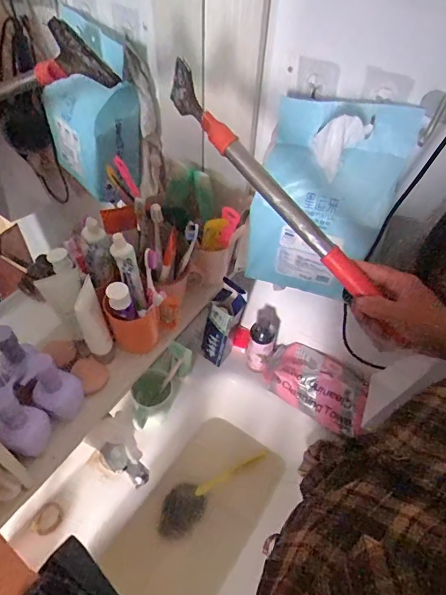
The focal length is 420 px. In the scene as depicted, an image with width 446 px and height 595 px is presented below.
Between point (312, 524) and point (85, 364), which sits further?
point (85, 364)

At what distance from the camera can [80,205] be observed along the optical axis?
0.985 m

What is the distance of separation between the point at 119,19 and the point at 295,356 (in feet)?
2.275

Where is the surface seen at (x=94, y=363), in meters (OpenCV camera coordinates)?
(-0.207, 0.107, 0.682)

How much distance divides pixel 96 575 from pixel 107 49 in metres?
0.718

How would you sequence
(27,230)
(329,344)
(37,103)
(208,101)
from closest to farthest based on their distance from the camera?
1. (208,101)
2. (37,103)
3. (329,344)
4. (27,230)

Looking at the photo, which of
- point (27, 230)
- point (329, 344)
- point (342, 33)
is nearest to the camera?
point (342, 33)

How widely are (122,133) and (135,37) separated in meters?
0.149

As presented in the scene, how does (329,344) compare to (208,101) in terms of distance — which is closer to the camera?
(208,101)

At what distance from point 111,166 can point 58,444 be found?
46.0 cm

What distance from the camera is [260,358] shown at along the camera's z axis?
922 millimetres

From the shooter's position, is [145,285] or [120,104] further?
[120,104]

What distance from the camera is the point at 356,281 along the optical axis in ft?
1.482

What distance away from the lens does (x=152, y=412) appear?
2.772ft

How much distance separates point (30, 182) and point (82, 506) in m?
0.717

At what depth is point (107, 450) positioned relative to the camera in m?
0.659

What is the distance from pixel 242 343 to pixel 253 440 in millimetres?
230

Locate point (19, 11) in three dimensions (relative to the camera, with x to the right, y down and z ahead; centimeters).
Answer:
(-36.3, -51.0, 75.3)

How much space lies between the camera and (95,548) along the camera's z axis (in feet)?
2.568

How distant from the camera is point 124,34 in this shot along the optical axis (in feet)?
2.223

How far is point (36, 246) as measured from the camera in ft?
4.755

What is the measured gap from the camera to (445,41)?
0.500 m

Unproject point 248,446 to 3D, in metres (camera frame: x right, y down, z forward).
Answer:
(0.059, 0.351, 0.995)
